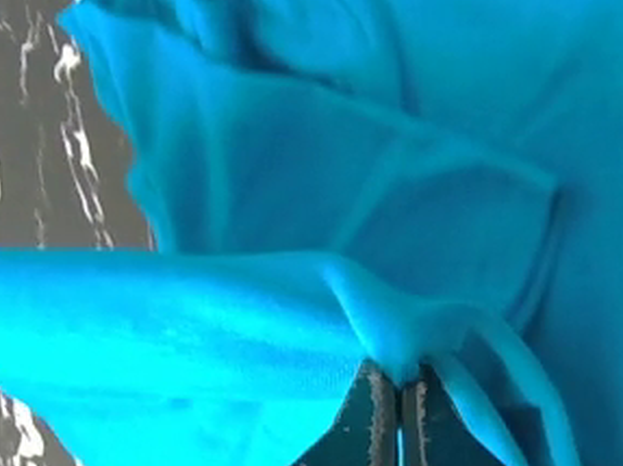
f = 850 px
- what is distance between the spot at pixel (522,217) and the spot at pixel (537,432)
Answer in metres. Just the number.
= 0.063
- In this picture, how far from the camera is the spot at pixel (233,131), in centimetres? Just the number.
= 28.6
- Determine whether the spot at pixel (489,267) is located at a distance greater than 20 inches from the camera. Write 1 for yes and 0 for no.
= 0
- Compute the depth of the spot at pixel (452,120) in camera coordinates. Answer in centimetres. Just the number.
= 24.4
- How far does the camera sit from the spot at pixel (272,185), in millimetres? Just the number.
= 285
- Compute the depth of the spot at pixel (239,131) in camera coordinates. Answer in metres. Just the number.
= 0.285
